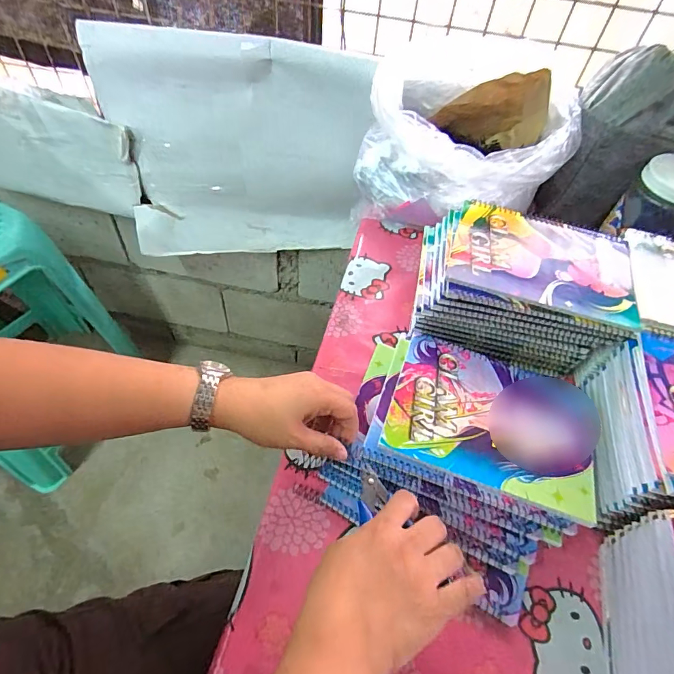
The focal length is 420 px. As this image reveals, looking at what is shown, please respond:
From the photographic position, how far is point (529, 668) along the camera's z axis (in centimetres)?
35.1

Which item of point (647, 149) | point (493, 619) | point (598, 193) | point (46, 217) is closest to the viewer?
point (493, 619)

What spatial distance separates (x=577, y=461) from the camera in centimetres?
39.6

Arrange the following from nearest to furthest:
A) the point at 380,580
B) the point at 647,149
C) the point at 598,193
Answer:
the point at 380,580 < the point at 647,149 < the point at 598,193

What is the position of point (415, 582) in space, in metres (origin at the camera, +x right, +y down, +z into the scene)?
(0.053, 0.167, 0.285)

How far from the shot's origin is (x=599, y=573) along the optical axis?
40.1 cm

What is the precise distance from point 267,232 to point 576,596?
32.10 inches

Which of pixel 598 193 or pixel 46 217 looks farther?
pixel 46 217

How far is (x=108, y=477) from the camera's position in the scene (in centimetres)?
108.8

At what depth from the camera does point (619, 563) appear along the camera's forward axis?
381mm

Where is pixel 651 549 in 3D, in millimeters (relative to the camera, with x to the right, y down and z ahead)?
(260, 176, 348)

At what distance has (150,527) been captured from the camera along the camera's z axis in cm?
104.1

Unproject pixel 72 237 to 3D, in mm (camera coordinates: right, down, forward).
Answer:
(-665, -250, 1058)

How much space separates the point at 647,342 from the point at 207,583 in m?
0.517

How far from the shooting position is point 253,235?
0.938 meters

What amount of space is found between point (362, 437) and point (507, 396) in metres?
0.159

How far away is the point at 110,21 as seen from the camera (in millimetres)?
702

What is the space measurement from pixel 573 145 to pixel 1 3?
0.958 metres

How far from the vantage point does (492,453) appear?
1.311 feet

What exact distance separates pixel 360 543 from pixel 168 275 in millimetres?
986

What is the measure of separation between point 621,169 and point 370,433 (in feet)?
1.686

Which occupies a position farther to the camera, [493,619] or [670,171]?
[670,171]

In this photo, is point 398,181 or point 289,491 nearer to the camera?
point 289,491
